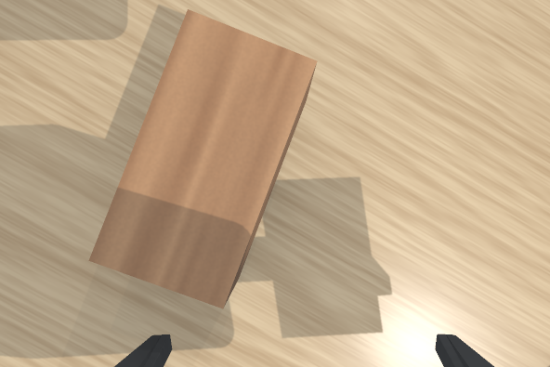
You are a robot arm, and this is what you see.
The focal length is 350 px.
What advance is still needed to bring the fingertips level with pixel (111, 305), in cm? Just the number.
1.5

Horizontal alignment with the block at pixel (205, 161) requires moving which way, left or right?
left

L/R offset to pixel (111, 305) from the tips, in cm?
5.5 left

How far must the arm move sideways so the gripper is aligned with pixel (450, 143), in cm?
4.5 right

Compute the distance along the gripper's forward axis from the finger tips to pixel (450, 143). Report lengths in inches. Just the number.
1.4

